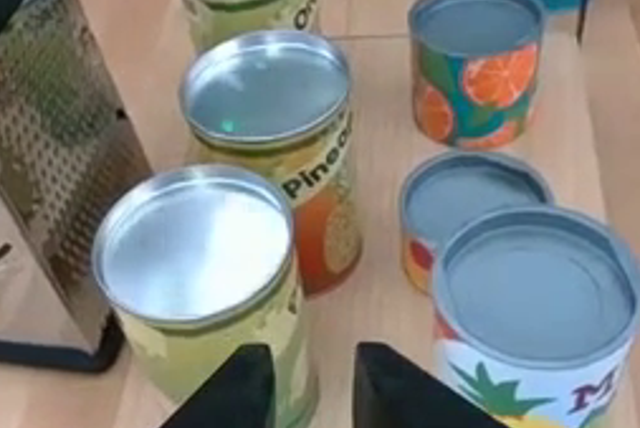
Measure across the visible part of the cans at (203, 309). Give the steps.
Actual size: about 6.0 cm
Opposite edges: (123, 322), (303, 295)
Apparent size = sqrt((303 - 123)^2 + (322 - 295)^2) = 182 px
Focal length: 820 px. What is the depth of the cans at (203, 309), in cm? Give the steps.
Distance = focal length * actual size / apparent size = 820 * 6.0 / 182 = 27.0 cm
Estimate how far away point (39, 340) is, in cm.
41.7
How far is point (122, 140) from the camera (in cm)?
43.5
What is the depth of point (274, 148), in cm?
30.2
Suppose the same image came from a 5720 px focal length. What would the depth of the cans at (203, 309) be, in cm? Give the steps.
Distance = focal length * actual size / apparent size = 5720 * 6.0 / 182 = 188.6 cm
